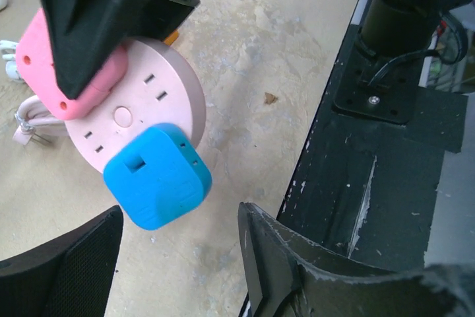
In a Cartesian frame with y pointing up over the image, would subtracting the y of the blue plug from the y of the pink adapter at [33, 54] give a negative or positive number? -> positive
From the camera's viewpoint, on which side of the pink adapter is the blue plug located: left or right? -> right
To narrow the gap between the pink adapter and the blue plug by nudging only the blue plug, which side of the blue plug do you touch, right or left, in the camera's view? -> right
